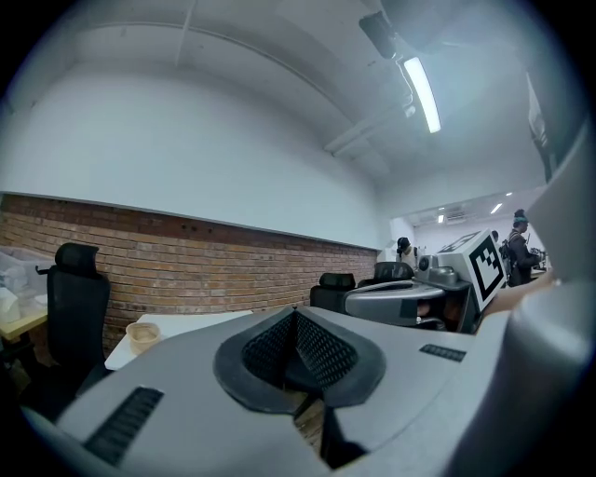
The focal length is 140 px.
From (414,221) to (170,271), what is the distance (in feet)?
22.945

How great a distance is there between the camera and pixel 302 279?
1.443 meters

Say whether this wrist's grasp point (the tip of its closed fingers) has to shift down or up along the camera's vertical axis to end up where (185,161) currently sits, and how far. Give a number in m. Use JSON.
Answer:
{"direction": "up", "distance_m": 0.603}

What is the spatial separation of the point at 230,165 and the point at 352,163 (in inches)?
90.20

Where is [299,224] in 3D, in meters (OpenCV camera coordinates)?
(0.033, -0.143, 1.346)

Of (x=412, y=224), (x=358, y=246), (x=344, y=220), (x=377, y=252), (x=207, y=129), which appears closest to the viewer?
(x=207, y=129)

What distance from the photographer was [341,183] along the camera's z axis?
1.969 m

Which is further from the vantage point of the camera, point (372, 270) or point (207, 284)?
point (372, 270)

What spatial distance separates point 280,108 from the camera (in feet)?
4.684

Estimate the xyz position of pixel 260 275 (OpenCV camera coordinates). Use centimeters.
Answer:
(-30.8, 31.6, 117.3)

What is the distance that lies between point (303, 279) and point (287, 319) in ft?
4.630

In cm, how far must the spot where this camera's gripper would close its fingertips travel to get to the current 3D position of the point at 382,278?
102.8

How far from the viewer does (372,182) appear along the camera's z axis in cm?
294.3

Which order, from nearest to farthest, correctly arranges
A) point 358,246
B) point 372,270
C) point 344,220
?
point 344,220, point 358,246, point 372,270

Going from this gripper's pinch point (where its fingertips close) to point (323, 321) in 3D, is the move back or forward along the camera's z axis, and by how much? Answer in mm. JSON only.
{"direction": "back", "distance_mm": 26}

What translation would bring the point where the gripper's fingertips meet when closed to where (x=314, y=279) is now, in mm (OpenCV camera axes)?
(200, 414, 1440)

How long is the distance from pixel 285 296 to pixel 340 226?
110.1 centimetres

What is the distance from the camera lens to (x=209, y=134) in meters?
0.881

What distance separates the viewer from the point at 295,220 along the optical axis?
1.325m

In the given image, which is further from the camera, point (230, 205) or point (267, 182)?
point (267, 182)

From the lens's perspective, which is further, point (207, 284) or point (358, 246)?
point (358, 246)

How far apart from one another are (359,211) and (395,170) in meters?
1.630

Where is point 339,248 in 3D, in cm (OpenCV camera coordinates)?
(61.1, 13.3, 192.3)

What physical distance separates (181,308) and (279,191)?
1.238 meters

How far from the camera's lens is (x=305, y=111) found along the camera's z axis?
1544 mm

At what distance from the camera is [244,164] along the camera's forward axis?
1.063 m

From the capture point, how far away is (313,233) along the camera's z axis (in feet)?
4.754
